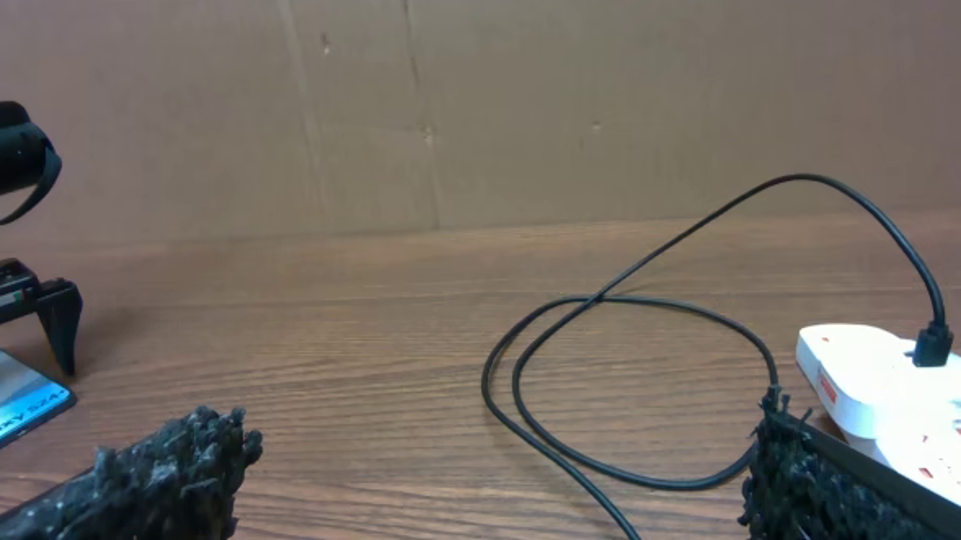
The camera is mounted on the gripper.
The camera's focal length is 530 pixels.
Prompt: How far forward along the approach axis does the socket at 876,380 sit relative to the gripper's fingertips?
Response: About 14.8 cm

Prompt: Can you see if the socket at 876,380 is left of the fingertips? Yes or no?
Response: No

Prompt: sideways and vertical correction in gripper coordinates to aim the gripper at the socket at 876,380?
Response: 19.3 cm to the right and 10.7 cm down

